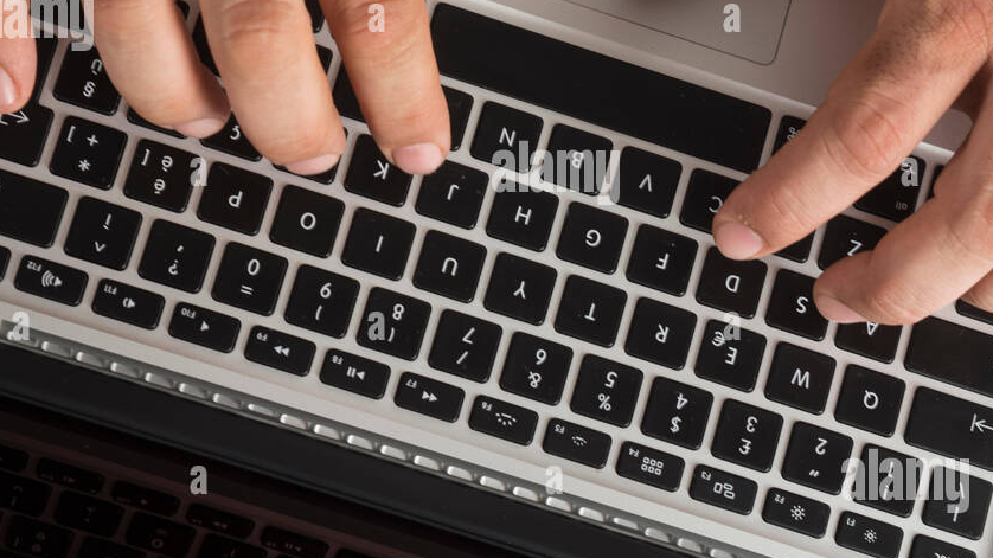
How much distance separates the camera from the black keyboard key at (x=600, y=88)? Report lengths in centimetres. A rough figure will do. 38 centimetres
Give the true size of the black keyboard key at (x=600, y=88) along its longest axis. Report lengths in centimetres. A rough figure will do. 9 centimetres
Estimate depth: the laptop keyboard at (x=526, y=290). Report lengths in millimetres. 374 millimetres
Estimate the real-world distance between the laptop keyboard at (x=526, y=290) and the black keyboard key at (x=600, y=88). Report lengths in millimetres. 55 millimetres
